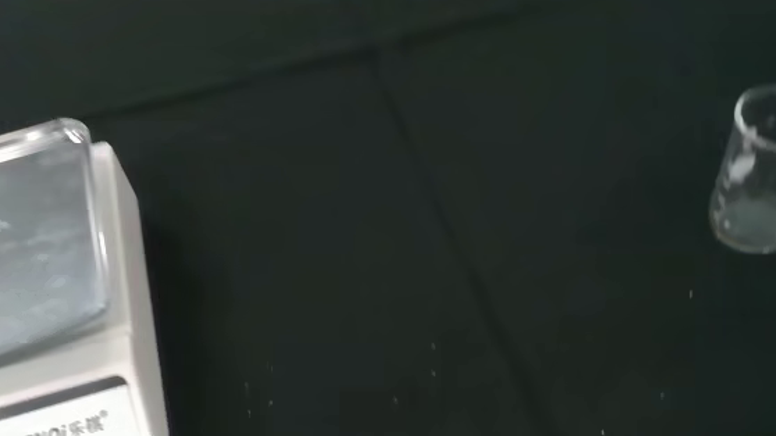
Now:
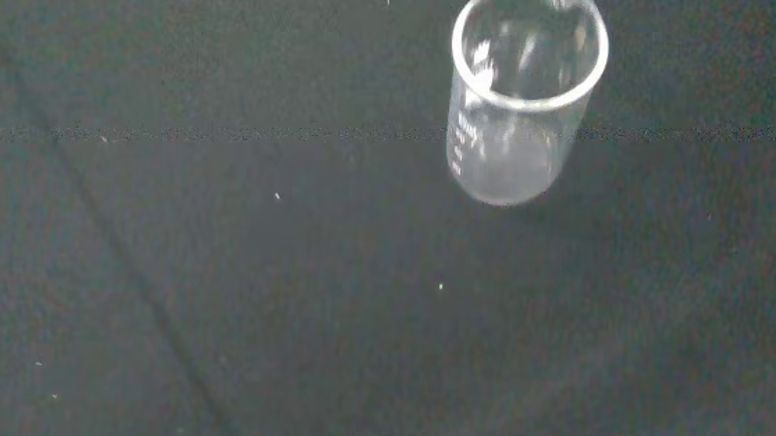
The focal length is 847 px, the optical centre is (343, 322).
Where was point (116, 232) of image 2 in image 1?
[457, 224]
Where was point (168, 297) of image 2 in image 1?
[487, 267]
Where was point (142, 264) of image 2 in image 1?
[472, 245]
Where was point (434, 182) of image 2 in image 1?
[701, 230]
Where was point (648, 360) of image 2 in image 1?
out of view
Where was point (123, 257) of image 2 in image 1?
[459, 239]
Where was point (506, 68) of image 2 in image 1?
[774, 151]
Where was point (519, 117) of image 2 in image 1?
out of view
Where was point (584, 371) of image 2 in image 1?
out of view
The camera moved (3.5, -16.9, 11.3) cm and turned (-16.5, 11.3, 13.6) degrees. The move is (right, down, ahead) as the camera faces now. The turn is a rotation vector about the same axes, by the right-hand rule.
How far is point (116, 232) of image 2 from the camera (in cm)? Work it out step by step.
Match in image 1: (457, 224)
Lens distortion: small
Corrected for the turn = (457, 224) rotated by (16.5, -11.3, -13.6) degrees = (233, -43)
Disparity in y = -43 − 232 = -275 px
Pixels from centre = -43 − 322 = -365 px
Depth = (focal length × move down − pixels from centre × move ahead) / disparity = (847 × (-16.9) − (-365) × 11.3) / (-275) = (-14314.3 − (-4124.5)) / (-275) = -10189.8 / (-275) = 37.1 cm
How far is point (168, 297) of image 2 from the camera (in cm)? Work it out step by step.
Match in image 1: (487, 267)
Lens distortion: small
Corrected for the turn = (487, 267) rotated by (16.5, -11.3, -13.6) degrees = (275, -1)
Disparity in y = -1 − 297 = -298 px
Pixels from centre = -1 − 322 = -323 px
Depth = (focal length × move down − pixels from centre × move ahead) / disparity = (847 × (-16.9) − (-323) × 11.3) / (-298) = (-14314.3 − (-3649.9)) / (-298) = -10664.4 / (-298) = 35.8 cm
